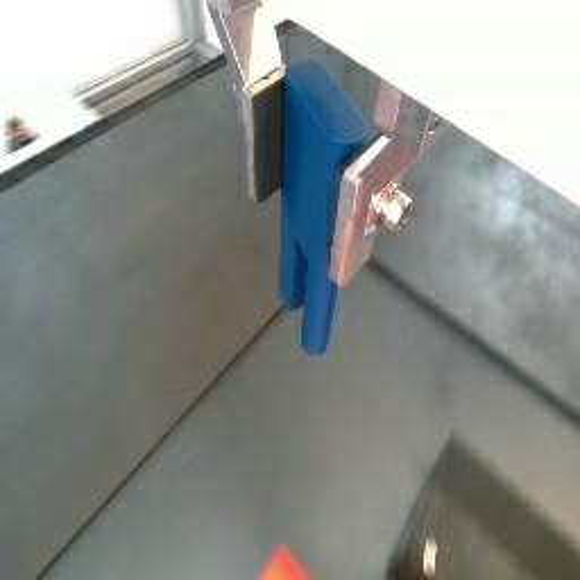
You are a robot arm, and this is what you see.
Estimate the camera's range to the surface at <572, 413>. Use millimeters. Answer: 371 millimeters.
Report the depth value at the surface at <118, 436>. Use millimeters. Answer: Around 320 millimeters.
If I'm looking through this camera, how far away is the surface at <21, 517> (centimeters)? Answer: Close to 27.9 centimeters.
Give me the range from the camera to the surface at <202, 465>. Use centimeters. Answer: 33.9 centimeters from the camera.
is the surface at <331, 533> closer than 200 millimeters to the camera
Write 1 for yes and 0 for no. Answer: 0
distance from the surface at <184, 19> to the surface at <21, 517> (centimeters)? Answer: Best guess: 89.2 centimeters.
